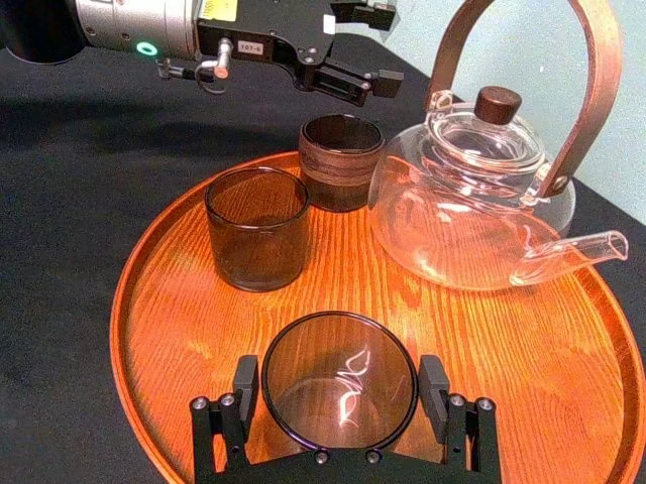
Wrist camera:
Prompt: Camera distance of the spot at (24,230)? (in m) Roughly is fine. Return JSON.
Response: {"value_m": 0.31}

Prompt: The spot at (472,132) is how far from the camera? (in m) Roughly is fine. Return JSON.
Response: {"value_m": 0.26}

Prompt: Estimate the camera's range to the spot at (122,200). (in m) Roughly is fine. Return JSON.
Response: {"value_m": 0.34}

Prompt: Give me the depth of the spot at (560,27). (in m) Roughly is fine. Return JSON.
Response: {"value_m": 0.42}

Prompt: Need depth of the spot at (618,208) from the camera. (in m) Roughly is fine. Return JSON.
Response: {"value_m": 0.39}

